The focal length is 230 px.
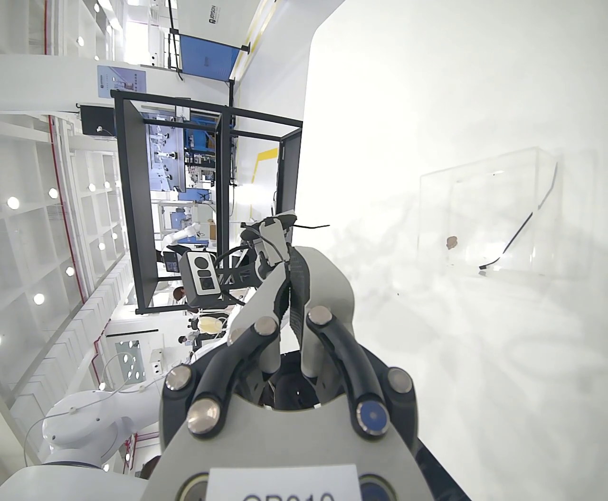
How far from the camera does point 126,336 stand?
14.354 ft

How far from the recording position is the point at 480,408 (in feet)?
0.692

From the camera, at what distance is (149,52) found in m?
3.734

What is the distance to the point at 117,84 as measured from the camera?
3007 mm

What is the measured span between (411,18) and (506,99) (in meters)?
0.187

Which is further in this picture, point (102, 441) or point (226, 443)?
point (102, 441)

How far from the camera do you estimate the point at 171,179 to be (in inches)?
153.83

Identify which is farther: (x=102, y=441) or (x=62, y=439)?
(x=102, y=441)

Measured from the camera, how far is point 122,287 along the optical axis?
4.728m

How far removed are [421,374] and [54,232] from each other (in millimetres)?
5444

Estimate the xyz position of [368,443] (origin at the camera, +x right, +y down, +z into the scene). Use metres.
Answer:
(0.017, 0.047, 0.053)

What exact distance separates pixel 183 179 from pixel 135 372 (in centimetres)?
396.0

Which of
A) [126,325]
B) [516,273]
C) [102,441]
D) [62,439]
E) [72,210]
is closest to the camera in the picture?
[516,273]

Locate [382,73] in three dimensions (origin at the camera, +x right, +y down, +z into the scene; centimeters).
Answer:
(12.0, -25.1, 31.6)

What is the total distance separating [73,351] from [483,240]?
506.2 centimetres

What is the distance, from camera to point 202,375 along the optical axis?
71mm

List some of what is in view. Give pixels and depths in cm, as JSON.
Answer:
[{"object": "thin black strip", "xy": [515, 236], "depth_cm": 18.4}]

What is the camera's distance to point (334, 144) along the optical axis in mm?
439
